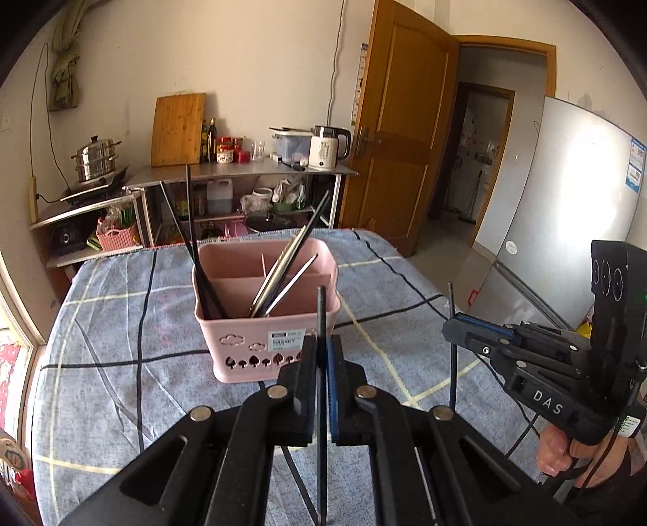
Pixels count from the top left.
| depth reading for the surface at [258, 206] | 142.0 centimetres |
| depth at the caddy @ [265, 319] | 22.5 centimetres |
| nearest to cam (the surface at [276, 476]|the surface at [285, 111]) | the surface at [276, 476] |
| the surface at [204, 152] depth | 120.6 centimetres |
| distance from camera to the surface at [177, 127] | 103.7 centimetres |
